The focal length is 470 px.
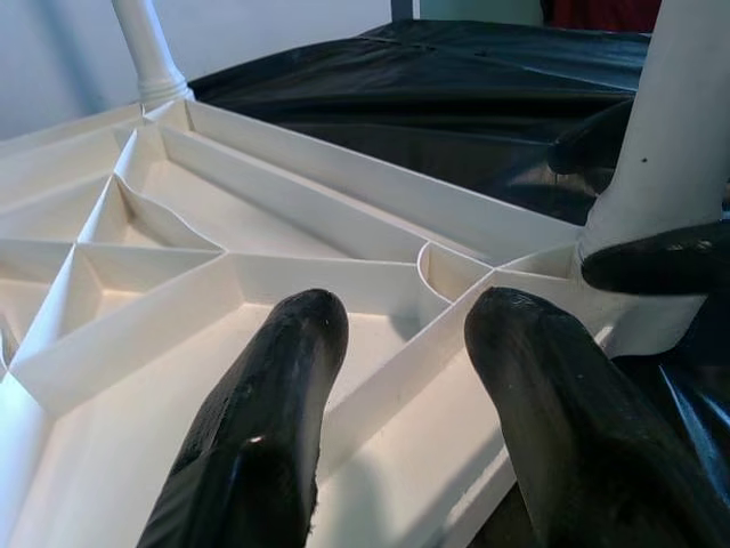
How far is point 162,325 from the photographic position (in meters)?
0.209

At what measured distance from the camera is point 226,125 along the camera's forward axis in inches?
15.67

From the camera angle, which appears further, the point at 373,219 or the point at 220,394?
the point at 373,219

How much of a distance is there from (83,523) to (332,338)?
0.419 ft

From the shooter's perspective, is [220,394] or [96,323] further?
[96,323]

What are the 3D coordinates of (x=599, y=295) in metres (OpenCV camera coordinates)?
(0.089, 0.007, 0.179)

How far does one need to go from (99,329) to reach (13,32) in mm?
456

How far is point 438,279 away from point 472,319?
11.0cm

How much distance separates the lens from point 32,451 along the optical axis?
0.570 ft

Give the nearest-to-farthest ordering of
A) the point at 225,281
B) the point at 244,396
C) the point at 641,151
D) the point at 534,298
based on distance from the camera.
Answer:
the point at 244,396, the point at 534,298, the point at 641,151, the point at 225,281

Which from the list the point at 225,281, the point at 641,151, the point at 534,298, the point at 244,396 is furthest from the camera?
the point at 225,281

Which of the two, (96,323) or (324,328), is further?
(96,323)

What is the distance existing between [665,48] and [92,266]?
26.8 cm

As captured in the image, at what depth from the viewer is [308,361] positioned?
0.245 ft

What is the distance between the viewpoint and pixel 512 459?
83 mm

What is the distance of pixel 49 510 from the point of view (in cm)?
15.8

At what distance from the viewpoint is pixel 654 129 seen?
14.1cm

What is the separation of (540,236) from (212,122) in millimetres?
320

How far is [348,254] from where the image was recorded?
26.4cm

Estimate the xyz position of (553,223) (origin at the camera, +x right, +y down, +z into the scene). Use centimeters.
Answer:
(8.3, -2.4, 21.0)

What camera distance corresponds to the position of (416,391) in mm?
173

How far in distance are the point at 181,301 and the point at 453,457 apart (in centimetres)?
13.6

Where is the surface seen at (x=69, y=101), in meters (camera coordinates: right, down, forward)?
(-0.336, -0.195, 0.509)
